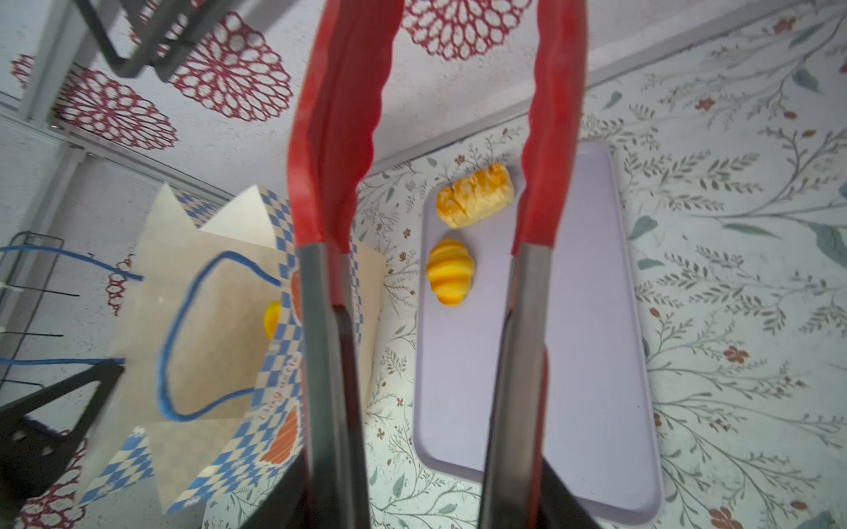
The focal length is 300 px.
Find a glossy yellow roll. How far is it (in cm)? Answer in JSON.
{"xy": [451, 267], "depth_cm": 40.2}
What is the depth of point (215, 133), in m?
0.592
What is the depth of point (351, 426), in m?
0.064
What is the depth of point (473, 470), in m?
0.353
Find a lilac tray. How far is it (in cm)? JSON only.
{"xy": [601, 452], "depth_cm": 29.4}
